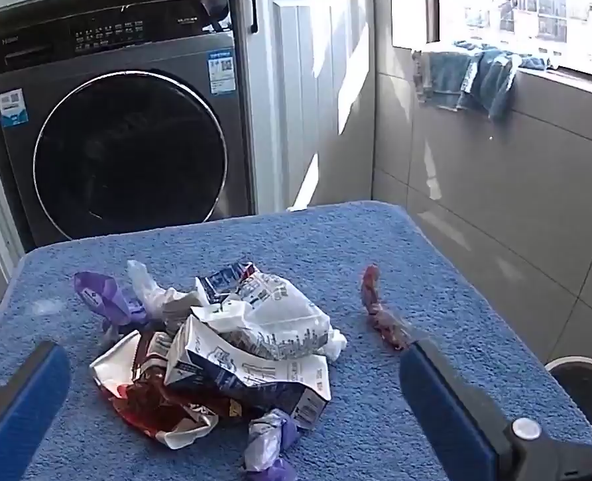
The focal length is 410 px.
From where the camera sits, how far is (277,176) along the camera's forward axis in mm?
1157

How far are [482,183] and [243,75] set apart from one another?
0.64 meters

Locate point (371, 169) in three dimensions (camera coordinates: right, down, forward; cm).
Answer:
(24.9, -22.8, 129.7)

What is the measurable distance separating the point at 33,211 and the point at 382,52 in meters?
1.05

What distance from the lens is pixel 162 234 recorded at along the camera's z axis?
0.58 m

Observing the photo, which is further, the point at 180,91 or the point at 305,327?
the point at 180,91

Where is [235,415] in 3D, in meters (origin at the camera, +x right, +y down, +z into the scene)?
(-0.045, 0.139, 0.299)

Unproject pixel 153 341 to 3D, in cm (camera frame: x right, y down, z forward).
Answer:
(-12.4, 9.0, 33.6)

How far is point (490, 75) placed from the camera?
0.76 m

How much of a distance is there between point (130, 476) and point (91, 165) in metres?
0.78

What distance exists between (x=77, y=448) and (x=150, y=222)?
0.77 meters

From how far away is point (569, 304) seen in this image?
2.353 ft

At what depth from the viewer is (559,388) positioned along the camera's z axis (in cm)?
32.3

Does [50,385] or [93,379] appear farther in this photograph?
[93,379]

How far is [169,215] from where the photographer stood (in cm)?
100.2

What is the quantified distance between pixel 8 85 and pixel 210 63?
48.7 cm

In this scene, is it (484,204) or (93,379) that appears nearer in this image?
(93,379)

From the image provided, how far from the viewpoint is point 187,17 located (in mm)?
820

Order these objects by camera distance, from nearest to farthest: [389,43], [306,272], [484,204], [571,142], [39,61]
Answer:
[306,272], [571,142], [39,61], [484,204], [389,43]

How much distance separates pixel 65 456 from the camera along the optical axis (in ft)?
0.87

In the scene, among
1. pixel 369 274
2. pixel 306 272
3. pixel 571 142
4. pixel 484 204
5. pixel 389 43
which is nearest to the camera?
pixel 369 274

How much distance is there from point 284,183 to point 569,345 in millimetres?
877

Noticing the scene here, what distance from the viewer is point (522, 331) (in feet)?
2.80
